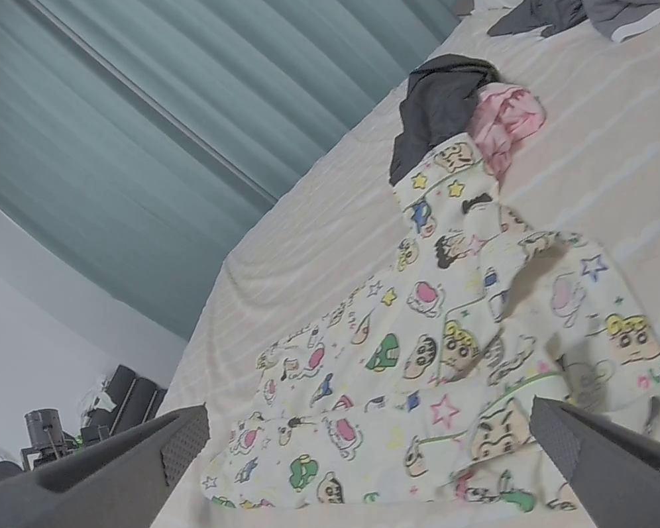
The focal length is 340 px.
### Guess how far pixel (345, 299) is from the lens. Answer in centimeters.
56.9 cm

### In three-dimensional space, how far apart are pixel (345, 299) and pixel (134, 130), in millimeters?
1726 mm

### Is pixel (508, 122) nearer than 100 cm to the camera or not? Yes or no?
yes

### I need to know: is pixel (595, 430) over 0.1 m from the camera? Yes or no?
no

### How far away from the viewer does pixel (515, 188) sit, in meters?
0.382 m

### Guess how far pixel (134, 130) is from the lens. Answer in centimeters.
165.6 cm

